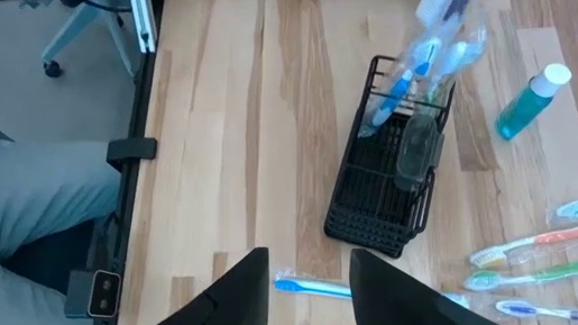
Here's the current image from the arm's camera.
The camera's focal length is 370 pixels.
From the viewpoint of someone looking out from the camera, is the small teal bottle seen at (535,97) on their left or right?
Right

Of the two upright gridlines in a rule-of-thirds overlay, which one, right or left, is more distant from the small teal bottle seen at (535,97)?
Left

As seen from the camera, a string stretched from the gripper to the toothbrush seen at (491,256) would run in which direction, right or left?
Right

